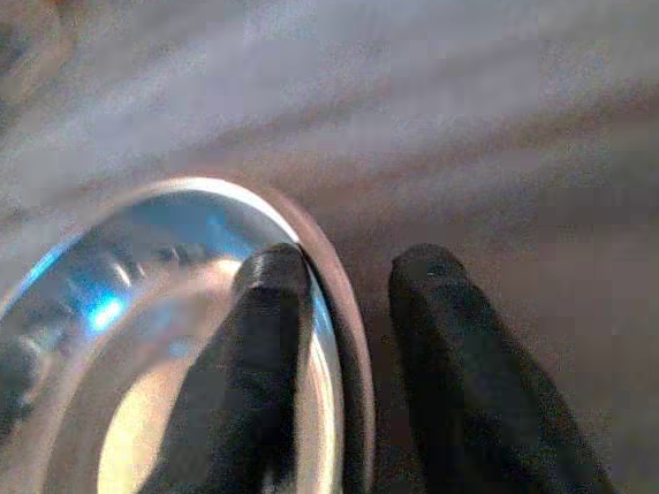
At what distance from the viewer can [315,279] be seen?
10.1 cm

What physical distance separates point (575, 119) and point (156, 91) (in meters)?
0.183

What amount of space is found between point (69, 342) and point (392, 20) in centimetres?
16.1

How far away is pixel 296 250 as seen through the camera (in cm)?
10.3

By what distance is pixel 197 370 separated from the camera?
65 mm

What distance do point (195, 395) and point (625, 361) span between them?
7.0 cm

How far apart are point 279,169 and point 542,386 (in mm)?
100

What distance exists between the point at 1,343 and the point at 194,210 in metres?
0.086

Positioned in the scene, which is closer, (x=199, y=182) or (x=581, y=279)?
(x=581, y=279)

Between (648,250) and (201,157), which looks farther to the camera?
(201,157)

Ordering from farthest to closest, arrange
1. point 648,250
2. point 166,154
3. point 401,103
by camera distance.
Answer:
point 166,154 > point 401,103 > point 648,250

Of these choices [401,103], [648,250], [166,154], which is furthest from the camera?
[166,154]

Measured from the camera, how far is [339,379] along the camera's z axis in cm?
8.6

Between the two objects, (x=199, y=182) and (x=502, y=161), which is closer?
(x=502, y=161)

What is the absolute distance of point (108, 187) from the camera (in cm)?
18.8

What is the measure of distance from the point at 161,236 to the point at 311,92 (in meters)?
0.072

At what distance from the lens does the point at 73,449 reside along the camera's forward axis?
0.160 meters

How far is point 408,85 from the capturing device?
0.137m

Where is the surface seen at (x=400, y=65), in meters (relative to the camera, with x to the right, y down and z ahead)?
(0.022, -0.056, 0.142)

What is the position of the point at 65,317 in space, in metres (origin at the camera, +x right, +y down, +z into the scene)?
(-0.097, 0.026, 0.168)

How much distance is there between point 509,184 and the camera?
10.7 centimetres

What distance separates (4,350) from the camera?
0.162m

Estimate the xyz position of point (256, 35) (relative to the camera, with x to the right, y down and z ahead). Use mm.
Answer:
(-31, -90, 195)
